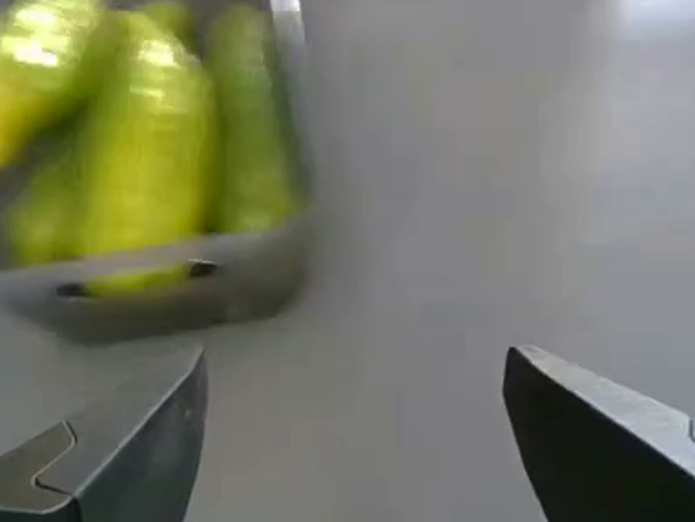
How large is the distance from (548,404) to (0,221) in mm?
310

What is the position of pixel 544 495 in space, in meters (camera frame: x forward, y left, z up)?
(0.094, -0.031, -0.037)

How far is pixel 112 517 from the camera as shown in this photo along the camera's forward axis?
65mm

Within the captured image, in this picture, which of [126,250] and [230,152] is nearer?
[126,250]

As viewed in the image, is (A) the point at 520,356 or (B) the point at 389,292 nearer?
(A) the point at 520,356

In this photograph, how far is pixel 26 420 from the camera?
255mm

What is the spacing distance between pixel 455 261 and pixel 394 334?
48 mm

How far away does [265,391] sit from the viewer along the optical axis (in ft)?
0.850

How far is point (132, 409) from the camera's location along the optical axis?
76 mm

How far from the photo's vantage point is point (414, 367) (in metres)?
0.263

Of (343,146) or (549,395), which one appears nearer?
(549,395)

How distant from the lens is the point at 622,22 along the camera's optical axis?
365mm

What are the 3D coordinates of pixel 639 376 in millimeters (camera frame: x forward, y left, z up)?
(258, -125, -50)

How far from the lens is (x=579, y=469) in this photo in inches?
3.29

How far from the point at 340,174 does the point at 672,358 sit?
17.9 centimetres

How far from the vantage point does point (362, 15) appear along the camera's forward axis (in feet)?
1.243

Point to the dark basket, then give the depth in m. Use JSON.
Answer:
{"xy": [228, 281], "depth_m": 0.241}

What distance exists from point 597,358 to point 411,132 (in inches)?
5.96
